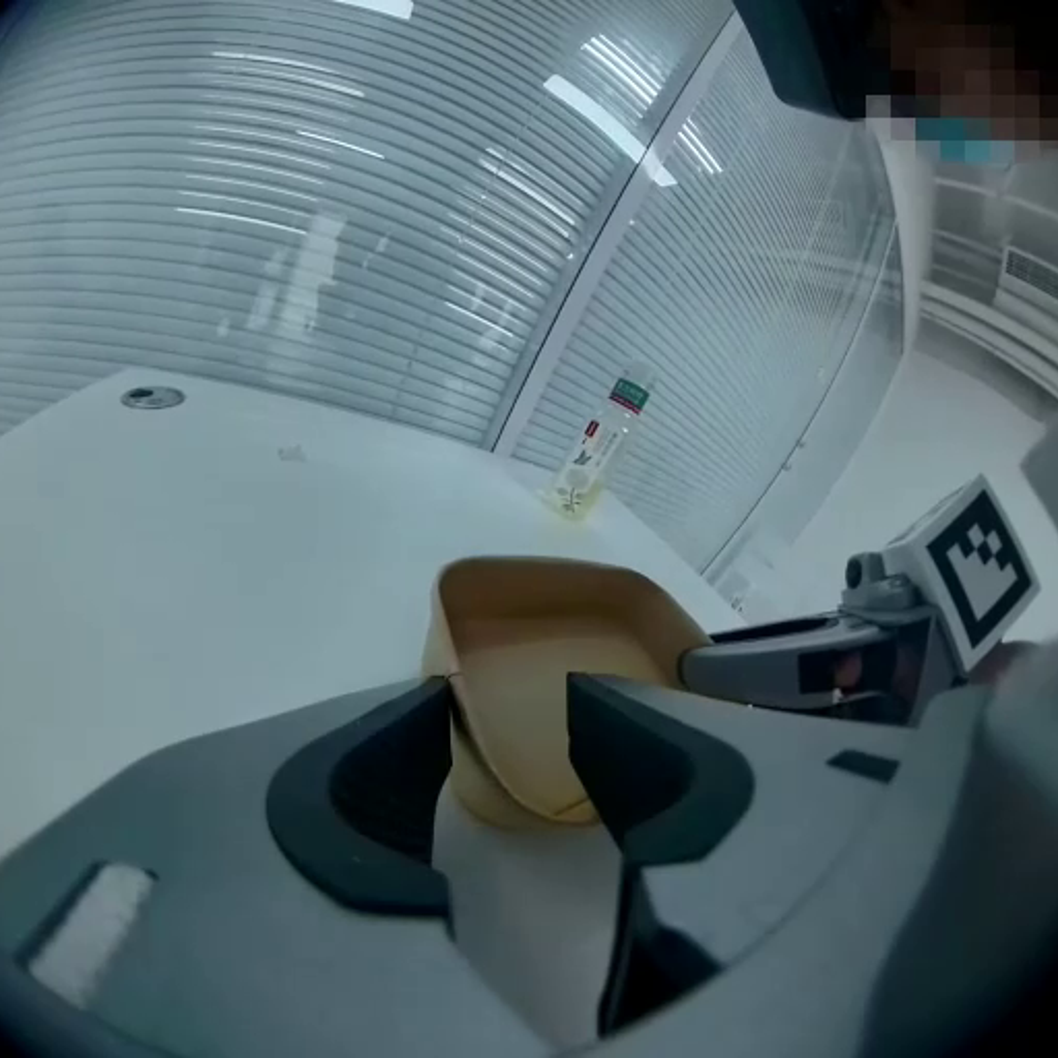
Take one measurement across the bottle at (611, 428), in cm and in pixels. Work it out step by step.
Actual span: about 19.7 cm
Edges: (560, 510), (651, 367)
Apparent span = sqrt((651 - 560)^2 + (510 - 367)^2) = 169 px
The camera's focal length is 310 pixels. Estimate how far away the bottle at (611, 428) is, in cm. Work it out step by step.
Distance = focal length * actual span / apparent span = 310 * 19.7 / 169 = 36.1 cm
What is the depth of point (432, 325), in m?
0.371
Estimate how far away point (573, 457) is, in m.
0.359
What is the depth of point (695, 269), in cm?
42.2
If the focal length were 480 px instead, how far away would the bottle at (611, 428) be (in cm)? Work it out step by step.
Distance = focal length * actual span / apparent span = 480 * 19.7 / 169 = 56.0 cm
